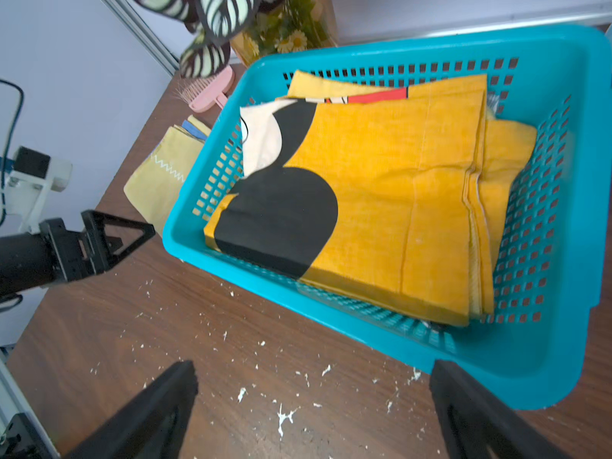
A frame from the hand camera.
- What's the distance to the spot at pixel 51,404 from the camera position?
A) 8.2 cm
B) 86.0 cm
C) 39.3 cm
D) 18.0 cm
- C
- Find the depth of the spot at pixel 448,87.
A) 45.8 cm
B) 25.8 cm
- B
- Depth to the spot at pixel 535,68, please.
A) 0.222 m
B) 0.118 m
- A
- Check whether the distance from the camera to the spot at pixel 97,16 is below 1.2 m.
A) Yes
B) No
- A
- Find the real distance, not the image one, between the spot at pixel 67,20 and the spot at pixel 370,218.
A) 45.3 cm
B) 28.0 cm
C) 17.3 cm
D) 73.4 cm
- D
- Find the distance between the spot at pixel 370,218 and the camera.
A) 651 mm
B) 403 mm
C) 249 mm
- C
